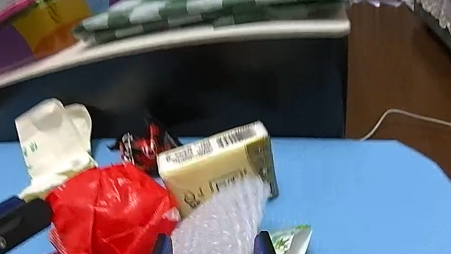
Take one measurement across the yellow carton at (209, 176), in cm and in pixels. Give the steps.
Physical span ≈ 7.0 cm
Opposite edges: (169, 189), (272, 157)
Span in pixels = √((272 − 169)² + (189 − 157)²) = 108 px
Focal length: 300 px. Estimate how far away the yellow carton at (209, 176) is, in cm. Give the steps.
Distance from the camera = focal length × physical span / span in pixels = 300 × 7.0 / 108 = 19.4 cm
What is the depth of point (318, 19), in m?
0.19
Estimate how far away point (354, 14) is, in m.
1.40
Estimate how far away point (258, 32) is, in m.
0.20
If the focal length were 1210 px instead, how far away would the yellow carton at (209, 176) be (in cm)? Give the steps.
Distance from the camera = focal length × physical span / span in pixels = 1210 × 7.0 / 108 = 78.4 cm
